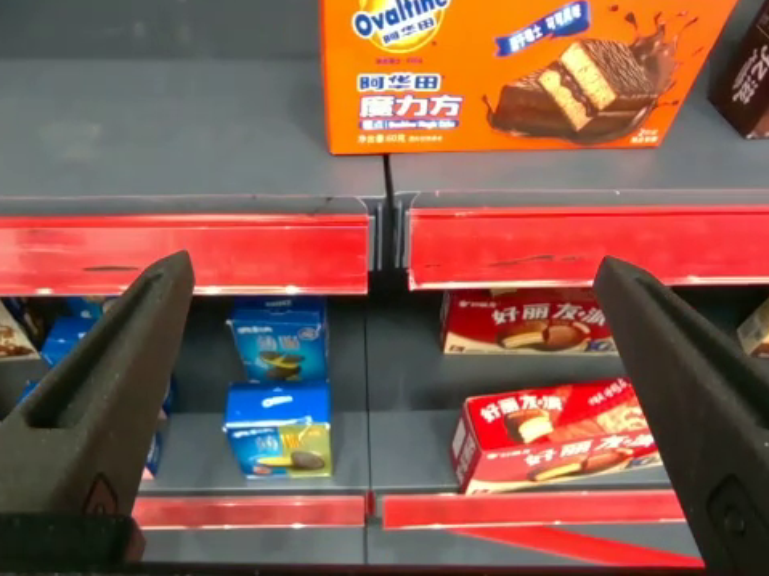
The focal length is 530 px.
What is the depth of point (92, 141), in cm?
28.5
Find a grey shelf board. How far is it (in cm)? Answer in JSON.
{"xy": [50, 127], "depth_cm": 29.4}
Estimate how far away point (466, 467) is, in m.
0.54
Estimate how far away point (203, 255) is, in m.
0.26
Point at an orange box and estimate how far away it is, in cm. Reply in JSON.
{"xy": [461, 73], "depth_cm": 24.5}
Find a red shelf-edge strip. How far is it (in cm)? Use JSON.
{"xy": [260, 254], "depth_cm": 26.0}
